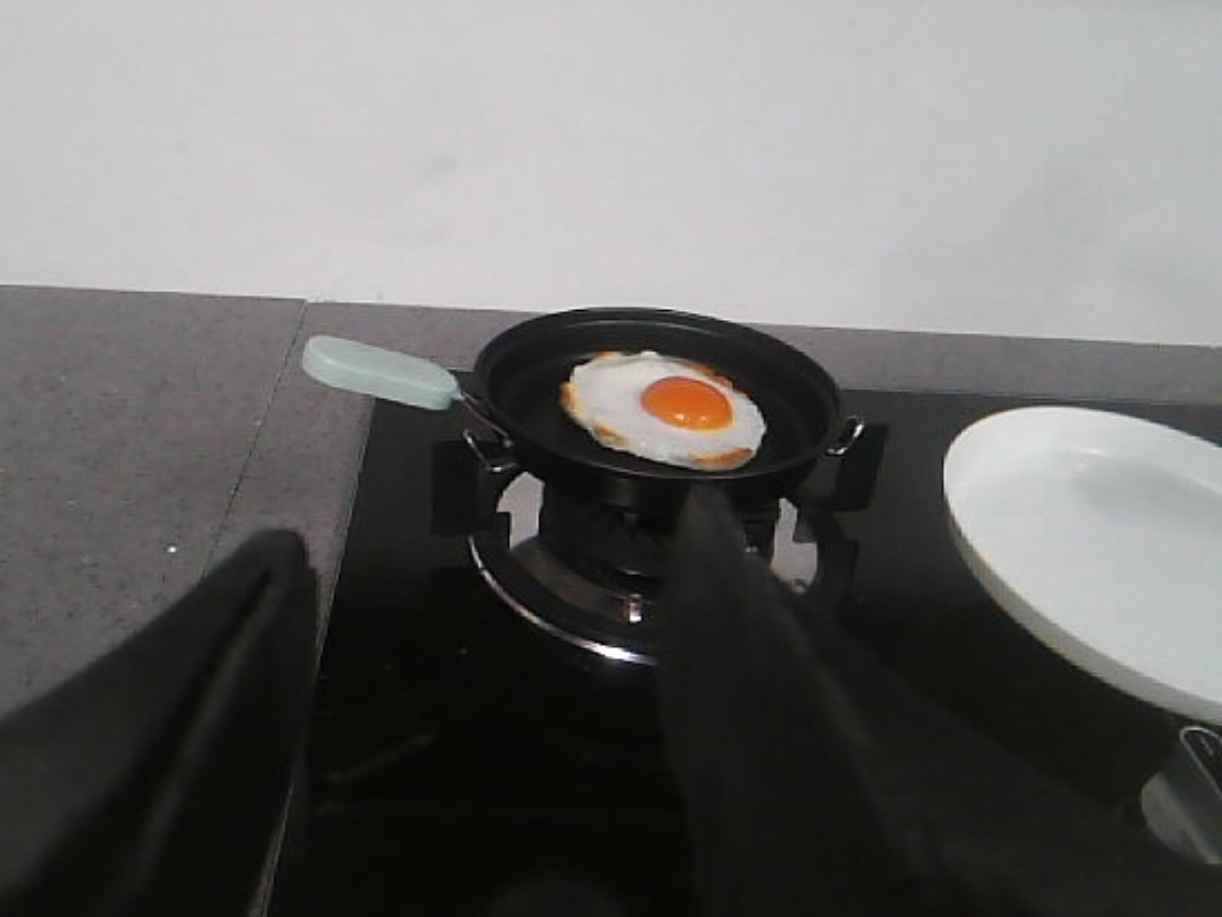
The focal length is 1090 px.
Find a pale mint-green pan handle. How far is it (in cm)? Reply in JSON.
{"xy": [379, 372], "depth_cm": 42.9}
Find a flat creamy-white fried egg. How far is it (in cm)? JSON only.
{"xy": [666, 412], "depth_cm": 48.2}
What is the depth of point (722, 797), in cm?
10.1
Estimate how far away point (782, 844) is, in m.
0.09
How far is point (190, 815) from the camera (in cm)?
8.0
